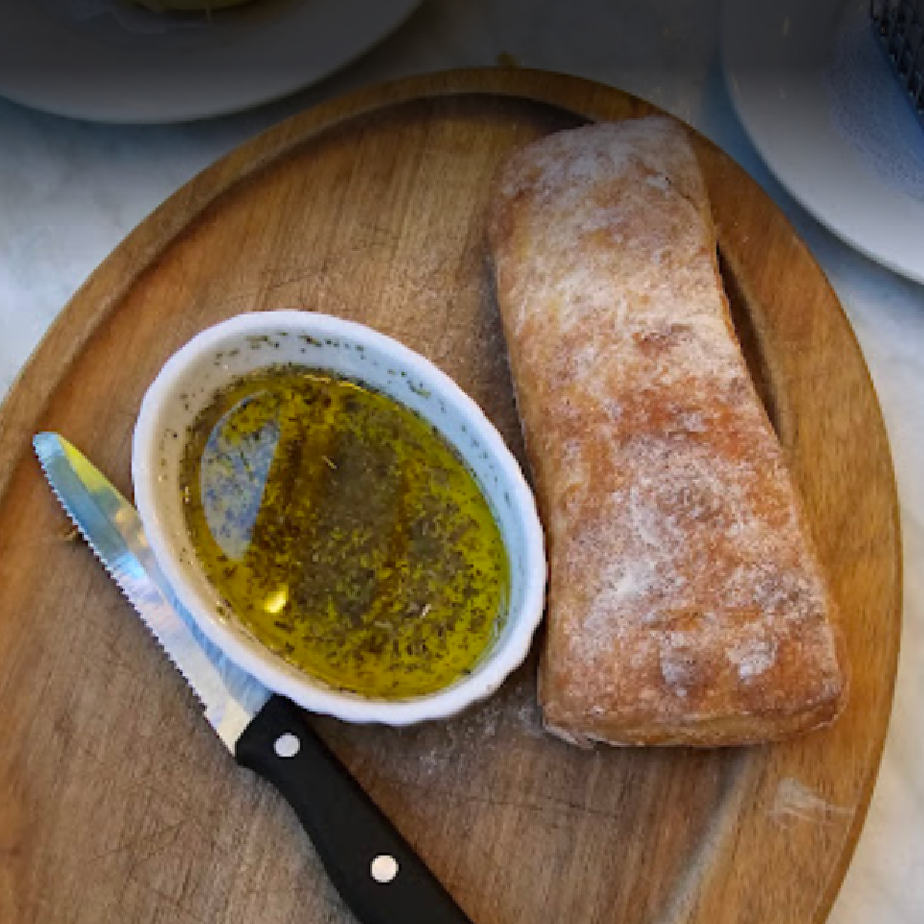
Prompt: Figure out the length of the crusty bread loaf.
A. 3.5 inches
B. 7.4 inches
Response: B. 7.4 inches

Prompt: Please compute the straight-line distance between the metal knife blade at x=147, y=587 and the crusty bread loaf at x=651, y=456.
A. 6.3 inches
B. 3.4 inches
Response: A. 6.3 inches

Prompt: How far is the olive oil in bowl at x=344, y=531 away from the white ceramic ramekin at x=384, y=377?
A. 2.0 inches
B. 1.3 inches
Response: A. 2.0 inches

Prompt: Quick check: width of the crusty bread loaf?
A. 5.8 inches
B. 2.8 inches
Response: B. 2.8 inches

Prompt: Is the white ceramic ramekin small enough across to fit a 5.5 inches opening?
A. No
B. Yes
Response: B. Yes

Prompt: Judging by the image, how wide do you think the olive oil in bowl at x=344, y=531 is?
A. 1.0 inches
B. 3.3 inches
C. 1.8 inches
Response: B. 3.3 inches

